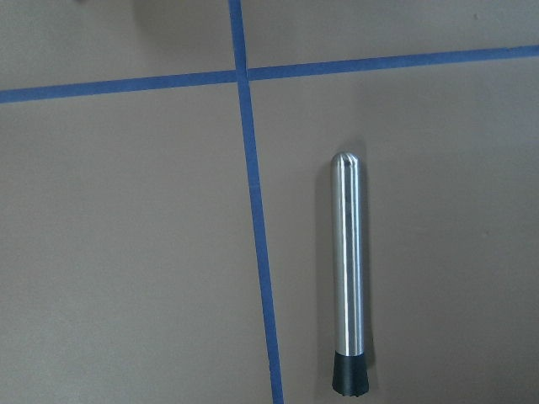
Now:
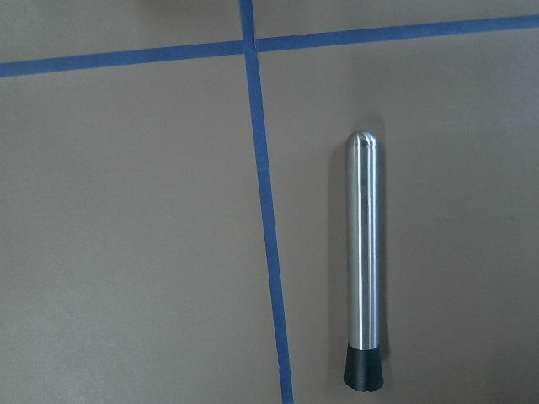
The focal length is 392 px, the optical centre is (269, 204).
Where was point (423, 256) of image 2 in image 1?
[403, 267]
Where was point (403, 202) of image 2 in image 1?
[384, 217]
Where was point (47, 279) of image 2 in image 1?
[51, 290]
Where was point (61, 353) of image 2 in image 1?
[63, 360]
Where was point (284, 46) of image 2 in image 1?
[273, 75]
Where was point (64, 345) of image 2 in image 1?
[65, 353]
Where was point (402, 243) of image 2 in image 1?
[384, 255]
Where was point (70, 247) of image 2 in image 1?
[73, 259]
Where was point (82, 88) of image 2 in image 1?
[88, 112]
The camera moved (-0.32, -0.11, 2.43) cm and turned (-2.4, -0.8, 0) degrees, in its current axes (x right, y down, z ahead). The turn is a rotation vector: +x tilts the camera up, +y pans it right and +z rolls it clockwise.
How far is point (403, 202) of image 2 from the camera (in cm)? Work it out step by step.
In image 1: (384, 217)
Lens distortion: small
Without the rotation = (384, 217) rotated by (2.4, 0.8, 0) degrees = (390, 201)
Disparity in x = 390 − 403 = -13 px
Pixels from centre = 390 − 269 = 121 px
Depth = (focal length × move right − pixels from centre × move ahead) / disparity = (392 × (-0.32) − 121 × 2.43) / (-13) = (-125.44 − 294.03) / (-13) = -419.47 / (-13) = 32.3 cm
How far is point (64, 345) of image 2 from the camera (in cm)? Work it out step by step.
In image 1: (65, 353)
Lens distortion: small
Without the rotation = (65, 353) rotated by (2.4, 0.8, 0) degrees = (75, 334)
Disparity in x = 75 − 64 = 11 px
Pixels from centre = 75 − 269 = -194 px
Depth = (focal length × move right − pixels from centre × move ahead) / disparity = (392 × (-0.32) − (-194) × 2.43) / 11 = (-125.44 − (-471.42)) / 11 = 345.98 / 11 = 31.5 cm
